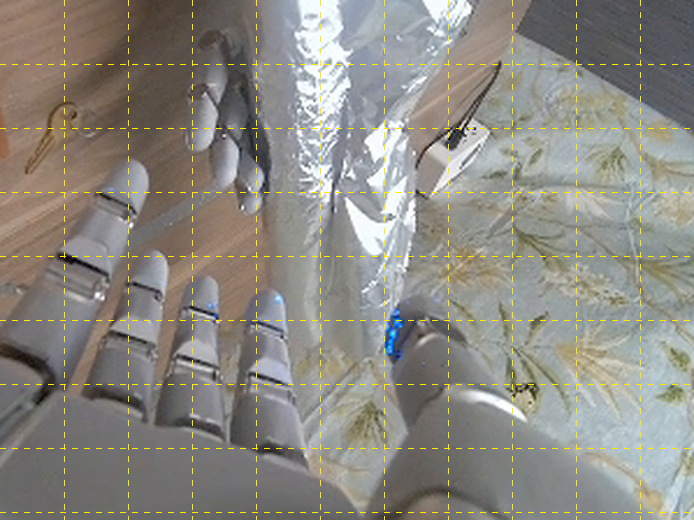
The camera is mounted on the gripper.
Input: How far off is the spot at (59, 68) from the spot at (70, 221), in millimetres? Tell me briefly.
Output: I'd say 105 millimeters.
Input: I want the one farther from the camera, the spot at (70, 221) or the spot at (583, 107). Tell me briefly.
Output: The spot at (583, 107), I'd say.
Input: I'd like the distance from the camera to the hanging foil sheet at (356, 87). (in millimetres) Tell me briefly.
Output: I'd estimate 249 millimeters.
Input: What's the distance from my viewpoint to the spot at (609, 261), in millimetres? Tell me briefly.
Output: Roughly 812 millimeters.
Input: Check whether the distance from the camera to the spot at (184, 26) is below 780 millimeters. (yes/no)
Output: yes
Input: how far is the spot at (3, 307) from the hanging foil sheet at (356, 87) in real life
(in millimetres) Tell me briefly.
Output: Estimated: 273 millimeters.
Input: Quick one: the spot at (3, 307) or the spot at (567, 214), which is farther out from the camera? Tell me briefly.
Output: That would be the spot at (567, 214).
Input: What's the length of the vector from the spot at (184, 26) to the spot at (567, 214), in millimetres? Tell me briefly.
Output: The distance is about 739 millimeters.
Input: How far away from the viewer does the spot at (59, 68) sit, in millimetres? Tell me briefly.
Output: Maybe 264 millimeters.
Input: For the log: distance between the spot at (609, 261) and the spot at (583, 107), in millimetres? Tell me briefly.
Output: 317 millimeters
